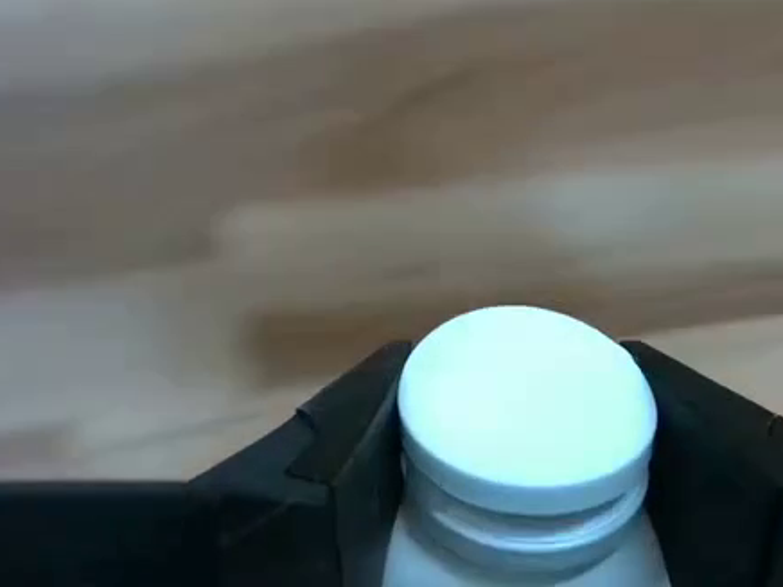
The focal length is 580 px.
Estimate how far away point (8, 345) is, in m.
0.127
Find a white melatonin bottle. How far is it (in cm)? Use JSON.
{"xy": [527, 406], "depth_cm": 8.4}
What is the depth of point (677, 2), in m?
0.143
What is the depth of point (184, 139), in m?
0.127
